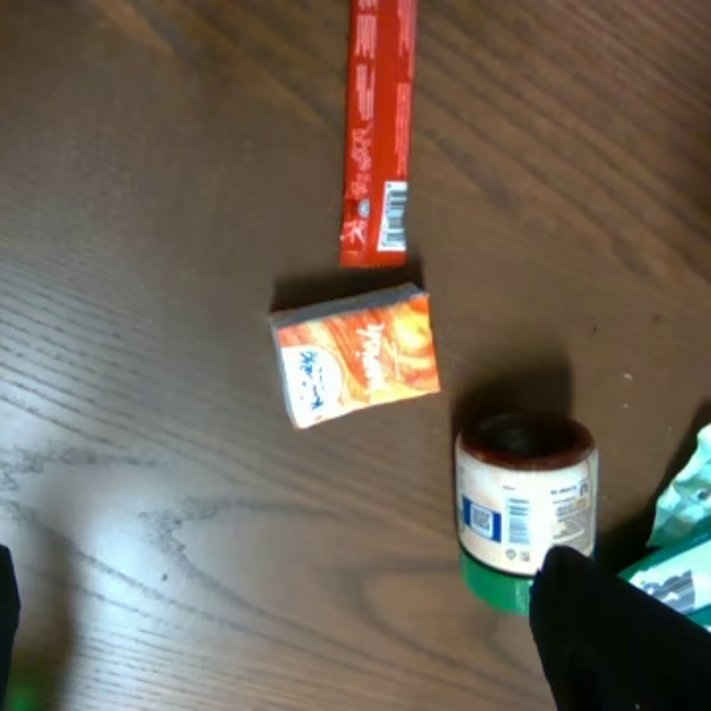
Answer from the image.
Q: Gripper shoves the green lid located at (498, 589) sideways, camera view: which way does it go, right or left?
A. right
B. left
A: A
Q: On which side should I place a label so it stays clear of the green lid located at (498, 589), left or right?
A. right
B. left
A: B
